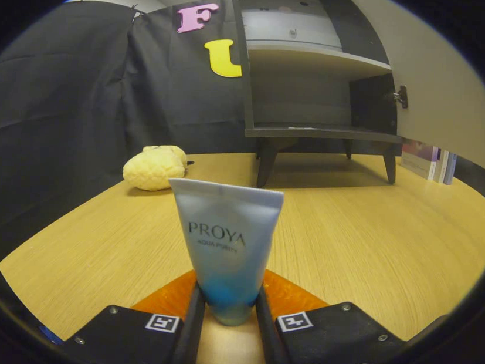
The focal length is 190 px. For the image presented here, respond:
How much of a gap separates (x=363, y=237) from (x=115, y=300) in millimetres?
291

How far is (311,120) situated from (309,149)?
0.578ft

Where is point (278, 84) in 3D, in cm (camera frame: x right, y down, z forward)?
(11.5, -34.8, 51.9)

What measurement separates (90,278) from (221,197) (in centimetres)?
20.7

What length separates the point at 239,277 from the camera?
3.33 inches

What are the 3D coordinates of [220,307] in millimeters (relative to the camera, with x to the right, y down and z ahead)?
(-12, 90, 96)

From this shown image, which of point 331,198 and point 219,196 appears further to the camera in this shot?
point 331,198

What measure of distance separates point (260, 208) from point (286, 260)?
0.143 m

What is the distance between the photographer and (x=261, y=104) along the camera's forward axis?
55.0 centimetres

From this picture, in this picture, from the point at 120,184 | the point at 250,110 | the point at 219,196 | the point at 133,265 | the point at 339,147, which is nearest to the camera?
the point at 219,196

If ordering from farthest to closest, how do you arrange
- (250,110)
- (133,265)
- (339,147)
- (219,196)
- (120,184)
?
(339,147), (120,184), (250,110), (133,265), (219,196)

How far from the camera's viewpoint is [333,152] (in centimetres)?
70.3

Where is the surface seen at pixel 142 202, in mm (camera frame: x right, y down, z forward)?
(-192, 45, 334)

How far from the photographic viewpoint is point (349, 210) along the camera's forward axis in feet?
0.887

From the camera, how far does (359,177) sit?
0.423m

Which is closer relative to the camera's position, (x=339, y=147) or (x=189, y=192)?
(x=189, y=192)

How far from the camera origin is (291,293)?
0.096m

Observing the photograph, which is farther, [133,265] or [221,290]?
[133,265]

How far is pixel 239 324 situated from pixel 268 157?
345 millimetres

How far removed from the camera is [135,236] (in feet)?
0.739

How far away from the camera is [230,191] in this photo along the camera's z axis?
0.241 feet

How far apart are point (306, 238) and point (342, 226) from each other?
61 mm

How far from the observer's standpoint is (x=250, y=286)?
90 mm
